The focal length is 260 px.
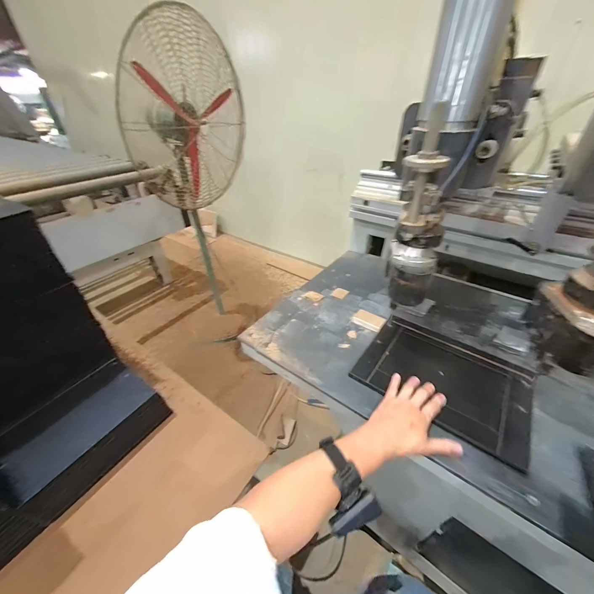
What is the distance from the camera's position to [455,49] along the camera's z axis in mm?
333

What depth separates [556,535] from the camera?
13.13 inches

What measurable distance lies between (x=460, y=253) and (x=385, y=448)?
1.941 feet

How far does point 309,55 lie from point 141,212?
70.89 inches

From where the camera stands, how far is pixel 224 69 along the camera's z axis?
1061mm

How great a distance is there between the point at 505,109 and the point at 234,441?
803mm

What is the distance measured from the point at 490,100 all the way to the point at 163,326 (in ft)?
6.195

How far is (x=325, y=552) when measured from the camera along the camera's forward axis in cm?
85.1

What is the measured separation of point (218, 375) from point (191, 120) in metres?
1.170

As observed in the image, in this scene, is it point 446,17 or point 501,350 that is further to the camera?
point 501,350

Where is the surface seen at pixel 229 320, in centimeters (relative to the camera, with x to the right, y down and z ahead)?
(-51.4, 17.8, 200.9)

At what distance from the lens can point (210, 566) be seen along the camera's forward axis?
0.782 ft

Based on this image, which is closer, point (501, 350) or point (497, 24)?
point (497, 24)

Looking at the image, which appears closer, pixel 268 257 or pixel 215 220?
pixel 268 257

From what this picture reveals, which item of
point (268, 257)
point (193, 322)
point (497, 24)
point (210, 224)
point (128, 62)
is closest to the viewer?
point (497, 24)

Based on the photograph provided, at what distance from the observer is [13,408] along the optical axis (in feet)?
1.826

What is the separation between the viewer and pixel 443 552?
2.881 ft

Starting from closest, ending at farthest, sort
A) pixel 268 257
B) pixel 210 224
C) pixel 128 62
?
pixel 128 62 < pixel 268 257 < pixel 210 224

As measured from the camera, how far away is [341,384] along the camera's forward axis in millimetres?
504

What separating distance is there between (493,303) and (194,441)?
2.793 feet

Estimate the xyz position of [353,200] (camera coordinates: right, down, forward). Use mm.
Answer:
(172, -296, 808)

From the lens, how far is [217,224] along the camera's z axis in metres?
2.694

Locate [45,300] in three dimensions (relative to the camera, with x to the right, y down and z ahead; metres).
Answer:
(-0.523, 0.007, 0.549)
